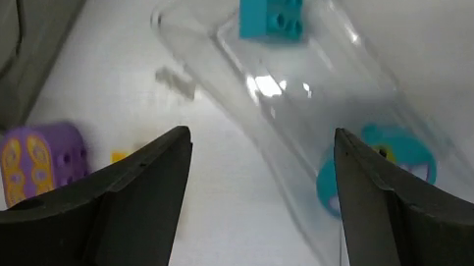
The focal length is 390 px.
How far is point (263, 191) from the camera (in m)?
0.245
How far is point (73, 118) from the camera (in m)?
0.266
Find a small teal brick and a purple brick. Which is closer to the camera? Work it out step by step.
Small teal brick: pixel (270, 9), depth ~ 20.4 cm
Purple brick: pixel (43, 158), depth ~ 23.6 cm
Comparison: 20.4 < 23.6
Answer: small teal brick
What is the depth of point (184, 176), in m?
0.143
